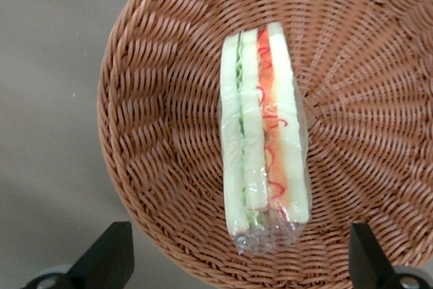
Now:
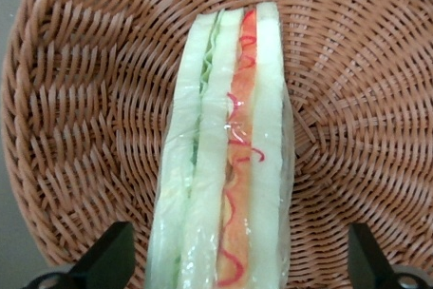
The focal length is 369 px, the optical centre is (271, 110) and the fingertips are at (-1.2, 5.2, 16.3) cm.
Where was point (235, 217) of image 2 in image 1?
[275, 160]
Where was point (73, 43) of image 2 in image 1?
[141, 67]
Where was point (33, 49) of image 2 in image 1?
[118, 74]
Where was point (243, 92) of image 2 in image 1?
[267, 84]
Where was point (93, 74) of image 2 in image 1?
[153, 89]
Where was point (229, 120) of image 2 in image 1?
[260, 103]
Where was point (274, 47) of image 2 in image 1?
[284, 52]
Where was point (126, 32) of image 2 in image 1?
[173, 55]
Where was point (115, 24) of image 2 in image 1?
[166, 50]
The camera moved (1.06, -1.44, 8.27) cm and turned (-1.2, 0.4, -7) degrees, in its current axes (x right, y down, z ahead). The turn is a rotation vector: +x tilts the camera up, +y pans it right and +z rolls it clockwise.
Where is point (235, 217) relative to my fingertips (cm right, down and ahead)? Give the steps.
In image 1: (275, 160)
Lens distortion: small
With the camera's turn undone = (275, 160) rotated by (1.2, -0.4, 7) degrees = (267, 152)
Shift in y = 152 - 217 = -65 px
Pixels from centre = 152 - 110 = 42 px
Depth = (focal length * move down - pixels from centre * move ahead) / shift = (369 * (-1.44) - 42 * 8.27) / (-65) = (-531.36 - 347.34) / (-65) = -878.7 / (-65) = 13.5 cm
Right of the camera = (x - centre x) * depth / focal length = (235 - 271) * 13.5 / 369 = -1.3 cm
Down from the camera = (y - centre y) * depth / focal length = (217 - 110) * 13.5 / 369 = 3.9 cm
From the fingertips = (right, down, depth) - fingertips = (-1.3, 3.9, 13.5) - (-1.2, 5.2, 16.3) = (-0.1, -1.3, -2.8) cm
Would the fingertips close on that exact spot? maybe
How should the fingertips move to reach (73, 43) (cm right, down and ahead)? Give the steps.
In image 1: (141, 67)
Lens distortion: small
With the camera's turn undone = (141, 67) rotated by (1.2, -0.4, 7) degrees = (144, 43)
Shift in x = 144 - 73 = 71 px
Pixels from centre = 144 - 271 = -127 px
Depth = (focal length * move right - pixels from centre * move ahead) / shift = (369 * 1.06 - (-127) * 8.27) / 71 = (391.14 - (-1050.29)) / 71 = 1441.43 / 71 = 20.3 cm
Right of the camera = (x - centre x) * depth / focal length = (73 - 271) * 20.3 / 369 = -10.9 cm
Down from the camera = (y - centre y) * depth / focal length = (43 - 110) * 20.3 / 369 = -3.7 cm
From the fingertips = (right, down, depth) - fingertips = (-10.9, -3.7, 20.3) - (-1.2, 5.2, 16.3) = (-9.7, -8.9, 4.0) cm
Would the fingertips close on that exact spot? no
